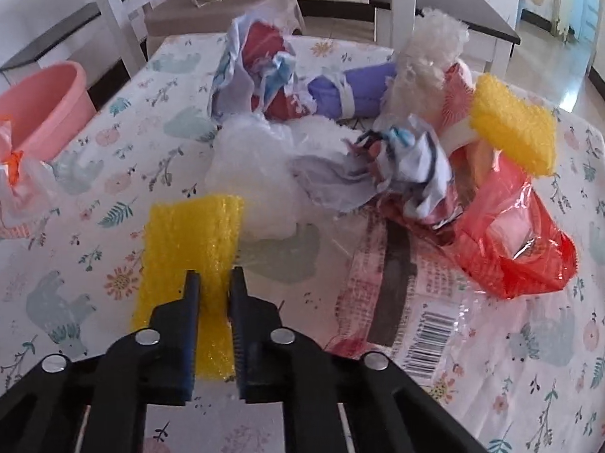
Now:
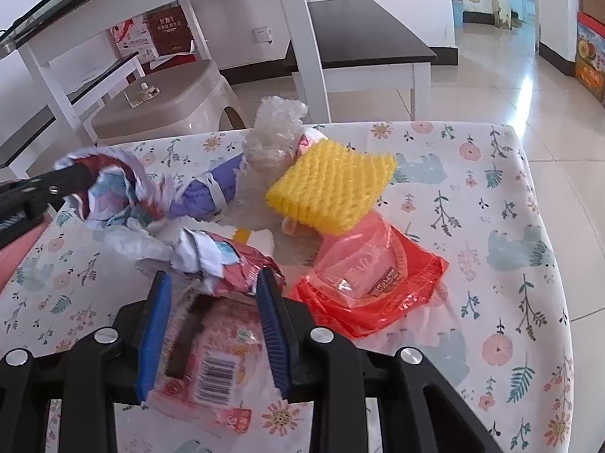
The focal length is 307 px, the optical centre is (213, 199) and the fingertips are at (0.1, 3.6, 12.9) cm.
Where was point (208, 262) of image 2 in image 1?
[439, 173]
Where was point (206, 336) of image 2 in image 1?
[422, 281]
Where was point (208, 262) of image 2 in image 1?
[439, 172]
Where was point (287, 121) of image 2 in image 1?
[453, 43]
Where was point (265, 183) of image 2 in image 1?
[426, 102]
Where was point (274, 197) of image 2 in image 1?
[485, 114]
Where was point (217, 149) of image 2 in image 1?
[330, 56]
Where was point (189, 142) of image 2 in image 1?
[292, 43]
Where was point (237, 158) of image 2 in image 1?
[382, 68]
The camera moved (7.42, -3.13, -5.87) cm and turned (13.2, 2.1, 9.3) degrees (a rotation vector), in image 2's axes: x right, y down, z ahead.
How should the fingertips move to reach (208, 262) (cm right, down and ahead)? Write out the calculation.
Same point in image 1: (439, 173)
Lens distortion: too large to triangulate
Estimated depth ≈ 14.5 cm
Right of the camera = (x − centre x) × depth ÷ focal length = (208 − 213) × 14.5 ÷ 307 = -0.2 cm
Down from the camera = (y − centre y) × depth ÷ focal length = (262 − 199) × 14.5 ÷ 307 = 3.0 cm
From the fingertips = (right, down, depth) − fingertips = (-0.2, 3.0, 14.5) − (0.1, 3.6, 12.9) = (-0.3, -0.6, 1.6) cm
If I closed now, would that point be between the fingertips? no
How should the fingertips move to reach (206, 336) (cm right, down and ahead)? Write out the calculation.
Same point in image 1: (422, 281)
Lens distortion: too large to triangulate
Estimated depth ≈ 13.6 cm
Right of the camera ≈ -0.3 cm
Down from the camera ≈ 6.5 cm
From the fingertips = (right, down, depth) − fingertips = (-0.3, 6.5, 13.6) − (0.1, 3.6, 12.9) = (-0.4, 2.9, 0.7) cm
If I closed now, would that point be between the fingertips? no
